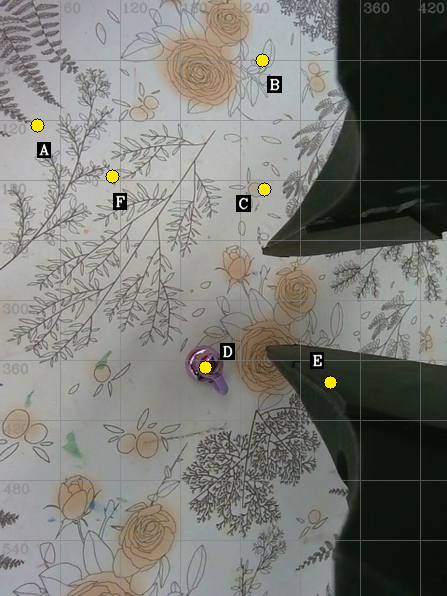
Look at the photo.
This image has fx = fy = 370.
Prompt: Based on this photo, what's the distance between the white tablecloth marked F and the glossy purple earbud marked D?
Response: Close to 11.1 centimeters.

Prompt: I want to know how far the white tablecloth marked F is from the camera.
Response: Roughly 19.3 centimeters.

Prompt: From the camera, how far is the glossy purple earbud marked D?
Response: 18.6 centimeters from the camera.

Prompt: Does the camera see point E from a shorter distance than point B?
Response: Yes

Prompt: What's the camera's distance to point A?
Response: Roughly 18.5 centimeters from the viewpoint.

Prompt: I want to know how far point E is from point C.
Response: My estimate is 15.6 centimeters.

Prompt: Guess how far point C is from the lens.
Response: Its depth is about 21.6 centimeters.

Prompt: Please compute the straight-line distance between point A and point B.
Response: 14.0 centimeters or so.

